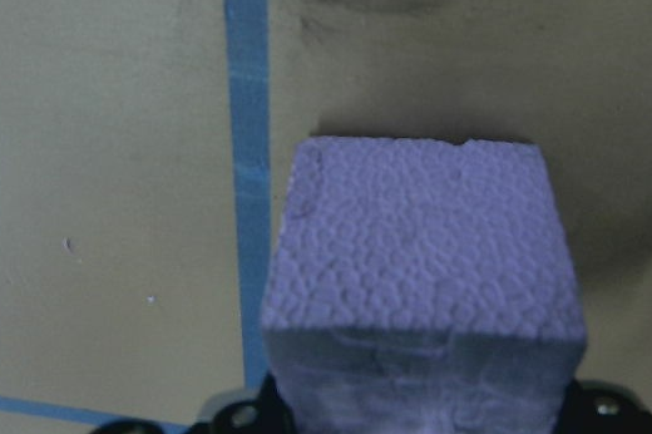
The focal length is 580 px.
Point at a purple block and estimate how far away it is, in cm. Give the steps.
Pixel: (421, 314)
Edge pixels: (267, 286), (577, 286)
Apparent size = 577 - 267 = 310 px
Actual size: about 5.5 cm
Depth = focal length * actual size / apparent size = 580 * 5.5 / 310 = 10.3 cm
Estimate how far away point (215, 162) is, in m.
0.156
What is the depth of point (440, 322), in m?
0.096
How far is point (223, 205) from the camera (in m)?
0.165
